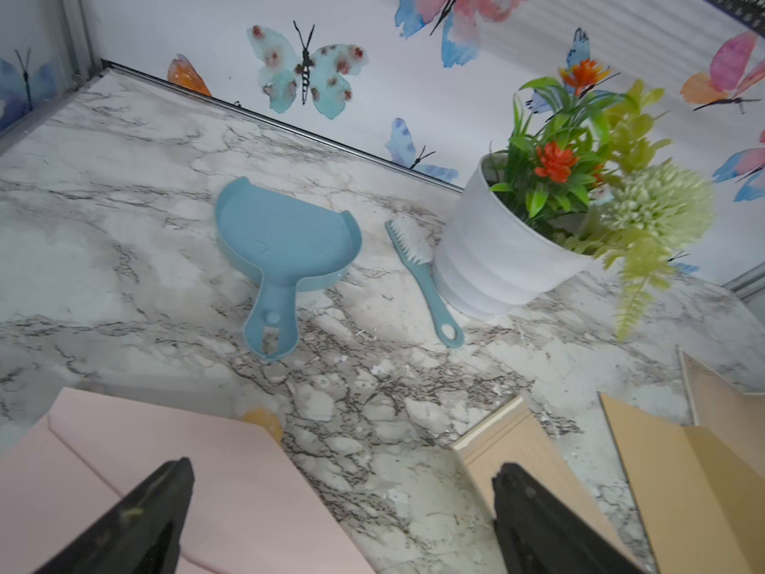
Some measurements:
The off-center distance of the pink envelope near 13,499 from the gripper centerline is 0.16 metres to the left.
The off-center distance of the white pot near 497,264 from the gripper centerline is 0.13 metres to the right.
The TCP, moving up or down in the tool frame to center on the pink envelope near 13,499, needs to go 0.07 metres down.
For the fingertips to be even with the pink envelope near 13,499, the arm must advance 0.04 metres.
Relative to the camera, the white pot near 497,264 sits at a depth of 0.27 metres.
